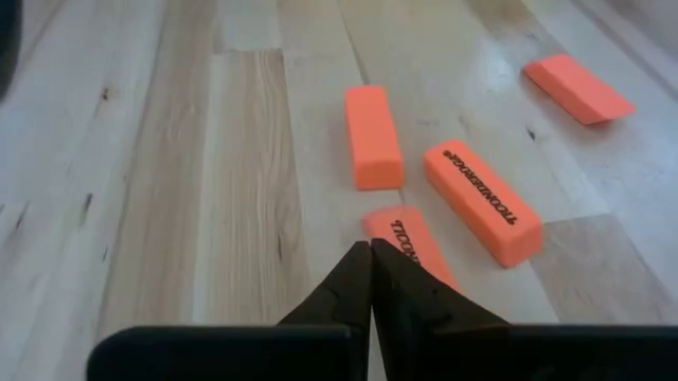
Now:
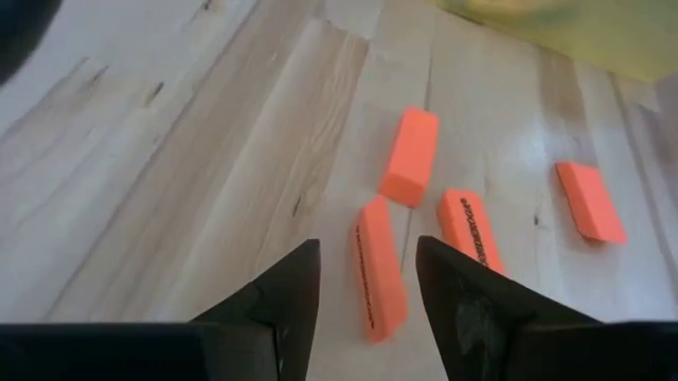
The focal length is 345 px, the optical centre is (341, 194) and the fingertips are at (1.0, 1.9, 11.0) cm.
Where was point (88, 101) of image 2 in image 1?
[20, 249]
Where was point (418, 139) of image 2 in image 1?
[371, 116]
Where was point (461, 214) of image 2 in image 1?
[451, 168]
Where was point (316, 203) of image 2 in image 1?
[298, 234]
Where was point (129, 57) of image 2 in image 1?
[46, 184]
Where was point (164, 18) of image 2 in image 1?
[67, 128]
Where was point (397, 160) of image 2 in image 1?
[360, 147]
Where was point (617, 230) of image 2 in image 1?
[618, 103]
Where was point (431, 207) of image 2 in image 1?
[419, 177]
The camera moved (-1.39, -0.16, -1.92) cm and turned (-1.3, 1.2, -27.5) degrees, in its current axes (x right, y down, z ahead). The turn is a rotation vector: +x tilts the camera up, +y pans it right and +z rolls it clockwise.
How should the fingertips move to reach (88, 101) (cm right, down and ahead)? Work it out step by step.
Same point in image 1: (20, 249)
Lens distortion: small
Without the rotation = (20, 249) rotated by (1.3, -1.2, 27.5) degrees = (19, 83)
Shift in x = 19 − 88 = -69 px
Pixels from centre = 19 − 341 = -322 px
Depth = (focal length × move right − pixels from centre × move ahead) / shift = (345 × (-1.39) − (-322) × (-1.92)) / (-69) = (-479.55 − 618.24) / (-69) = -1097.79 / (-69) = 15.9 cm
Right of the camera ≈ -11.8 cm
Down from the camera ≈ -4.4 cm
Offset = (right, down, depth) − fingertips = (-11.8, -4.4, 15.9) − (1.0, 1.9, 11.0) = (-12.8, -6.3, 4.9) cm
Between the fingers? no
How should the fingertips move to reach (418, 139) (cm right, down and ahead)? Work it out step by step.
Same point in image 1: (371, 116)
Lens distortion: small
Without the rotation = (371, 116) rotated by (1.3, -1.2, 27.5) degrees = (399, 129)
Shift in x = 399 − 418 = -19 px
Pixels from centre = 399 − 341 = 58 px
Depth = (focal length × move right − pixels from centre × move ahead) / shift = (345 × (-1.39) − 58 × (-1.92)) / (-19) = (-479.55 − (-111.36)) / (-19) = -368.19 / (-19) = 19.4 cm
Right of the camera = (x − centre x) × depth / focal length = (418 − 341) × 19.4 / 345 = 4.3 cm
Down from the camera = (y − centre y) × depth / focal length = (139 − 194) × 19.4 / 345 = -3.1 cm
Offset = (right, down, depth) − fingertips = (4.3, -3.1, 19.4) − (1.0, 1.9, 11.0) = (3.3, -5.0, 8.4) cm
Between the fingers? no
